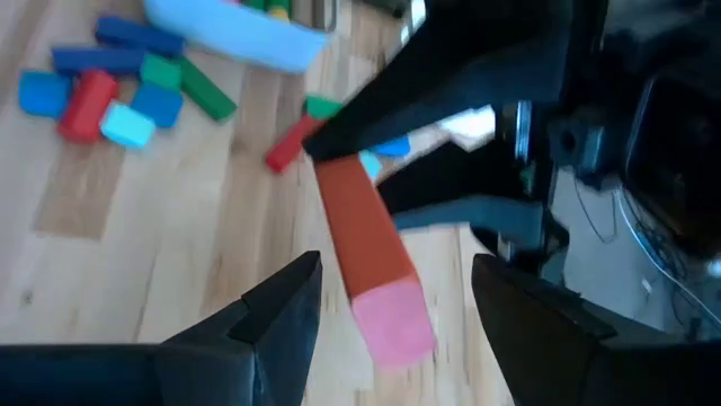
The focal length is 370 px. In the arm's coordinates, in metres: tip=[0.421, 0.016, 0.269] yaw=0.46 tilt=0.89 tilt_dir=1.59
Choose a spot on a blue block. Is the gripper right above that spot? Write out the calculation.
Blue block: at (46, 88)
Where the gripper would land: (238, 333)
Offset right in the image ≈ -0.185 m
Offset up in the image ≈ 0.181 m
Image right, in the arm's axes = (cos(yaw), sin(yaw)) = (cos(0.46), sin(0.46)) = (0.896, 0.444)
Image up, in the arm's axes = (-sin(yaw), cos(yaw)) = (-0.444, 0.896)
Move = offset right × image right + offset up × image up = -0.185 × (0.896, 0.444) + 0.181 × (-0.444, 0.896) = (-0.246, 0.080) m
Target = tip + move = (0.421, 0.016) + (-0.246, 0.080) = (0.175, 0.096) m
Length of the move = √((-0.246)² + 0.080²) = 0.259 m
Lined up (within 0.02 m)? 0.259 ≥ 0.02, so no
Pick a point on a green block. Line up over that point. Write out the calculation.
Green block: at (201, 89)
Where the gripper would land: (238, 333)
Offset right in the image ≈ -0.074 m
Offset up in the image ≈ 0.229 m
Image right, in the arm's axes = (cos(yaw), sin(yaw)) = (cos(0.46), sin(0.46)) = (0.896, 0.444)
Image up, in the arm's axes = (-sin(yaw), cos(yaw)) = (-0.444, 0.896)
Move = offset right × image right + offset up × image up = -0.074 × (0.896, 0.444) + 0.229 × (-0.444, 0.896) = (-0.168, 0.172) m
Target = tip + move = (0.421, 0.016) + (-0.168, 0.172) = (0.253, 0.188) m
Length of the move = √((-0.168)² + 0.172²) = 0.240 m
Lined up to begin with (within 0.02 m)? 0.240 ≥ 0.02, so no
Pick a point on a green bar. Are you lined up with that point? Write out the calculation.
Green bar: at (321, 107)
Where the gripper would land: (238, 333)
Offset right in the image ≈ 0.056 m
Offset up in the image ≈ 0.258 m
Image right, in the arm's axes = (cos(yaw), sin(yaw)) = (cos(0.46), sin(0.46)) = (0.896, 0.444)
Image up, in the arm's axes = (-sin(yaw), cos(yaw)) = (-0.444, 0.896)
Move = offset right × image right + offset up × image up = 0.056 × (0.896, 0.444) + 0.258 × (-0.444, 0.896) = (-0.064, 0.256) m
Target = tip + move = (0.421, 0.016) + (-0.064, 0.256) = (0.357, 0.272) m
Length of the move = √((-0.064)² + 0.256²) = 0.264 m
Lined up (within 0.02 m)? 0.264 ≥ 0.02, so no
